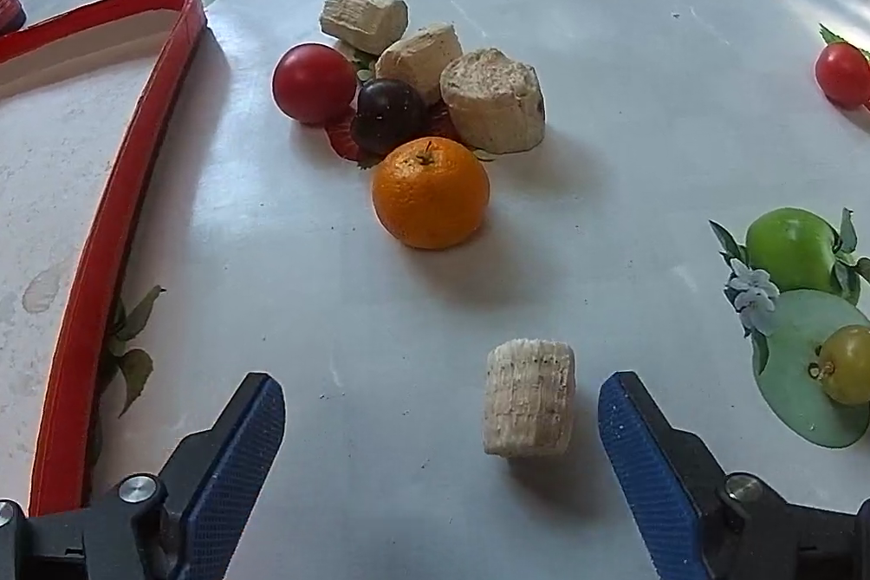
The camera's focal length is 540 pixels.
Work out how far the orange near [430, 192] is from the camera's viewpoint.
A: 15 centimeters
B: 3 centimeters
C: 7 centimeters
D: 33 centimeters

A

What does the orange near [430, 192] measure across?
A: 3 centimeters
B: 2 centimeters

A

